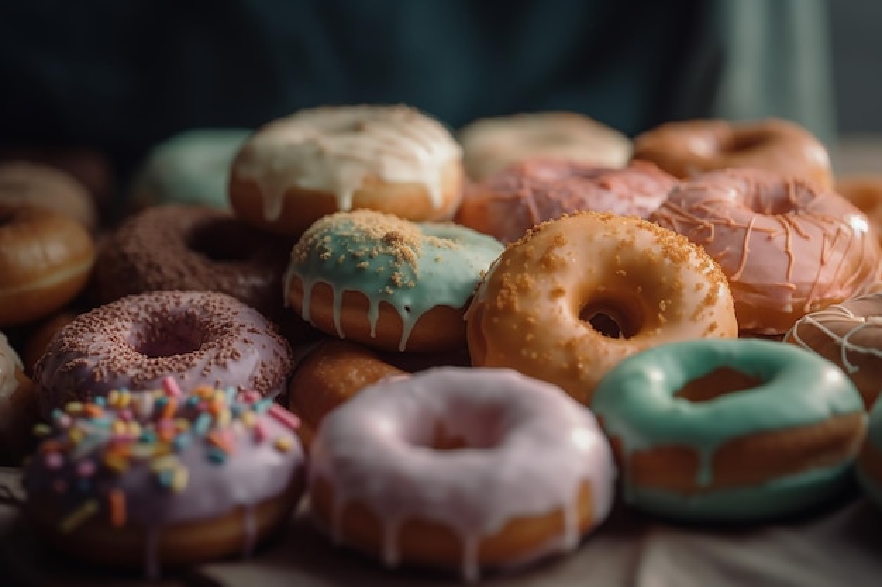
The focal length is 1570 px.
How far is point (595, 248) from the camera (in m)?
0.556
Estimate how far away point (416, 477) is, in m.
0.451
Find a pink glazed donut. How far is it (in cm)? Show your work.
Location: (461, 469)
Edges: (312, 469), (613, 472)
Size in the image = √((613 - 312)² + (472 - 469)²) = 301 px
Real size ≈ 8.9 cm
Distance from the camera = focal length · real size / size in the image = 1570 · 8.9 / 301 = 46.4 cm
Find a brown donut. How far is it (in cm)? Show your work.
Location: (199, 261)
Edges: (103, 244), (281, 275)
Size in the image = √((281 - 103)² + (275 - 244)²) = 181 px
Real size ≈ 7.5 cm
Distance from the camera = focal length · real size / size in the image = 1570 · 7.5 / 181 = 65.1 cm
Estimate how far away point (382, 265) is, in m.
0.574
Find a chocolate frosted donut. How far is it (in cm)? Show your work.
Location: (161, 348)
Edges: (37, 362), (282, 339)
Size in the image = √((282 - 37)² + (362 - 339)²) = 246 px
Real size ≈ 8.9 cm
Distance from the camera = focal length · real size / size in the image = 1570 · 8.9 / 246 = 56.8 cm
